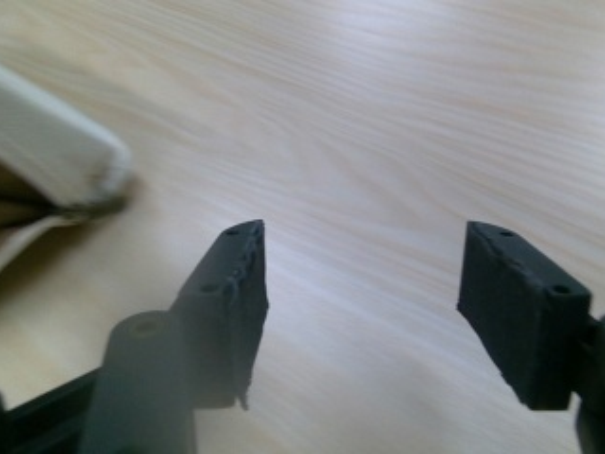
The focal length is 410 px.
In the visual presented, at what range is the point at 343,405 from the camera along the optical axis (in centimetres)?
15.1

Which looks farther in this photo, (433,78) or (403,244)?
(433,78)

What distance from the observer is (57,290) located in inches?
7.69

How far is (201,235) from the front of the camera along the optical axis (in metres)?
0.200

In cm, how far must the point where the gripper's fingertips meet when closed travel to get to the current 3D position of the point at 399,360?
6.7

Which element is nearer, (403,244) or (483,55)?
(403,244)

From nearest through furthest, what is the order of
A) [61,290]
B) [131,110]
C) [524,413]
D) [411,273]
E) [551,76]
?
[524,413] < [411,273] < [61,290] < [551,76] < [131,110]

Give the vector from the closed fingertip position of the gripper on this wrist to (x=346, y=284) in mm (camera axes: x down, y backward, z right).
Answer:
(18, -64, 3)

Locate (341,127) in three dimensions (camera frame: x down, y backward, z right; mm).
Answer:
(-54, -225, 22)

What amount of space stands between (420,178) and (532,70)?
0.336 ft

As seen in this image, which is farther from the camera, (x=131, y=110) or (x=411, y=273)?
(x=131, y=110)

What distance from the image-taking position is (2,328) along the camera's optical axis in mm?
189

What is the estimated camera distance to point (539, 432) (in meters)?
0.136

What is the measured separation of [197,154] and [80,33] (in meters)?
0.170

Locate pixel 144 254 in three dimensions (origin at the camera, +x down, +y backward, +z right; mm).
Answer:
(13, -199, -74)

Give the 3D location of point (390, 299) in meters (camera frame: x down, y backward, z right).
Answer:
(0.030, -0.169, 0.037)

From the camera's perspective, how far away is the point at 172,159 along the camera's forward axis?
23.0 centimetres

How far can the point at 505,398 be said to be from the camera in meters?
0.143

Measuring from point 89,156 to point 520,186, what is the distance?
19.5 centimetres

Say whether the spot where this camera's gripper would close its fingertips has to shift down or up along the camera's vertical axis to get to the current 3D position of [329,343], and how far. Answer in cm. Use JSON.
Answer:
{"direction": "down", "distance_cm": 4.0}

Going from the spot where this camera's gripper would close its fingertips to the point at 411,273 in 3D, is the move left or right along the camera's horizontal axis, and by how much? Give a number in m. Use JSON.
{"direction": "right", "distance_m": 0.031}

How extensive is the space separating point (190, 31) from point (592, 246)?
28.1 cm

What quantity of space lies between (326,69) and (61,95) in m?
0.172

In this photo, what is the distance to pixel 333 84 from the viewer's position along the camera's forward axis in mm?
244

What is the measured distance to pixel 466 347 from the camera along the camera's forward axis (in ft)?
0.507

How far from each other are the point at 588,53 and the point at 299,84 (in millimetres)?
170

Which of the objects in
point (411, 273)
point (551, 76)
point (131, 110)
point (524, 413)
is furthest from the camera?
point (131, 110)
